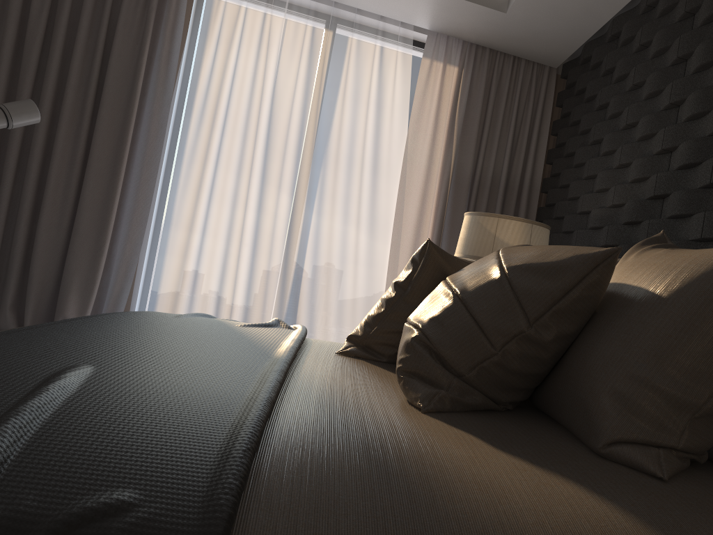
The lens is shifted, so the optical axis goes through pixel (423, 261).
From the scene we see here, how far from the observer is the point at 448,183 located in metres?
4.03

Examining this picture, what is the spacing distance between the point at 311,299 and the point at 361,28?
1775 millimetres

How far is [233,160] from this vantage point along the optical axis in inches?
147

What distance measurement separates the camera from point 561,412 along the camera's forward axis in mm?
1277

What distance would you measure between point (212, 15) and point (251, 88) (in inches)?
18.6

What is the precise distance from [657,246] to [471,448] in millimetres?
745

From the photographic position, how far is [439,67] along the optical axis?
4.09 meters

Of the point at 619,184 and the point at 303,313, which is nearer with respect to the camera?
the point at 619,184

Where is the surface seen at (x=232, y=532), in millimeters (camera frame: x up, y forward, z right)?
(-298, 674, -211)

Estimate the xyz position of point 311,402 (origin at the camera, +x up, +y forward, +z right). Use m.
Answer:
(-0.26, 1.13, -0.21)

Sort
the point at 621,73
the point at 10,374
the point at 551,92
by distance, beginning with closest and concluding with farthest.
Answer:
the point at 10,374, the point at 621,73, the point at 551,92

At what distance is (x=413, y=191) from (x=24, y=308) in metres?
2.35

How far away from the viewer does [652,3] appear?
2.98 meters

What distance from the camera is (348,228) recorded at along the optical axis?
3.94 metres

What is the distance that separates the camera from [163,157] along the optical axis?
11.9 feet

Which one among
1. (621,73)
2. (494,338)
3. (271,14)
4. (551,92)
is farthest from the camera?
(551,92)

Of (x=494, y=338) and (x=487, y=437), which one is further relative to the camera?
(x=494, y=338)

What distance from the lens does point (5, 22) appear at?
3.32m

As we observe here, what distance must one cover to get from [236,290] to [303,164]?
2.92ft

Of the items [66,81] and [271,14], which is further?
[271,14]

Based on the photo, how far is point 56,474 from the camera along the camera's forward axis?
0.68m

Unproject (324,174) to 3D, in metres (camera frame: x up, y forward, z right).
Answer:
(0.55, 3.90, -0.63)

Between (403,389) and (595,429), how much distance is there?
0.40 metres
